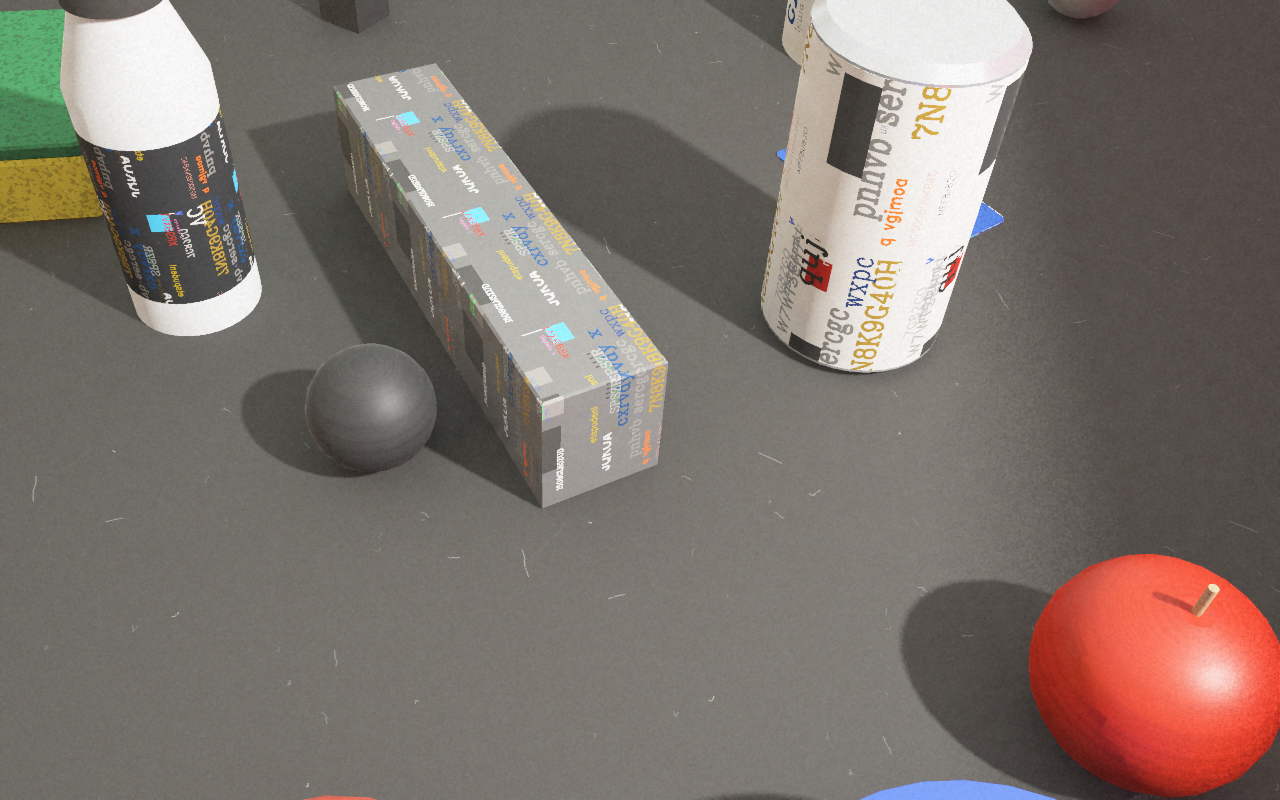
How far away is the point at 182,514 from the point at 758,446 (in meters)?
0.182

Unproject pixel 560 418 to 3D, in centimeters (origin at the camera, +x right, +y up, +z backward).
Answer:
(-2.3, -0.5, -33.9)

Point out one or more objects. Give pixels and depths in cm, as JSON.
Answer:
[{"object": "can", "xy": [887, 172], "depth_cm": 35.0}, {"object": "ball", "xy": [370, 408], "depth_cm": 34.4}]

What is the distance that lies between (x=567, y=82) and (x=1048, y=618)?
1.106 ft

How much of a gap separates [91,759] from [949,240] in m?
0.289

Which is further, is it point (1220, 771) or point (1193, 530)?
point (1193, 530)

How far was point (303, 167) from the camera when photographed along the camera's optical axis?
1.574ft

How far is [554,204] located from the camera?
1.550 ft

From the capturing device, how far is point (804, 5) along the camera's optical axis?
539 mm

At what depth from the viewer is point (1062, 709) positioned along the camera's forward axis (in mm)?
293

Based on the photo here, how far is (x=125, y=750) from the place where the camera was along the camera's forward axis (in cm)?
30.3

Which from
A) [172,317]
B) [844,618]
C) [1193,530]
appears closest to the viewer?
[844,618]

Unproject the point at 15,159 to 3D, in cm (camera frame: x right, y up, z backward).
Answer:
(-22.6, 8.7, -42.4)

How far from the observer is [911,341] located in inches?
15.94

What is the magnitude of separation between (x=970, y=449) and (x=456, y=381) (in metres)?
0.176

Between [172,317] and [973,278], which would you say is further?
[973,278]

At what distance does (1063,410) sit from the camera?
40.9cm

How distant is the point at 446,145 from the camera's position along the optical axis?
41.4 cm
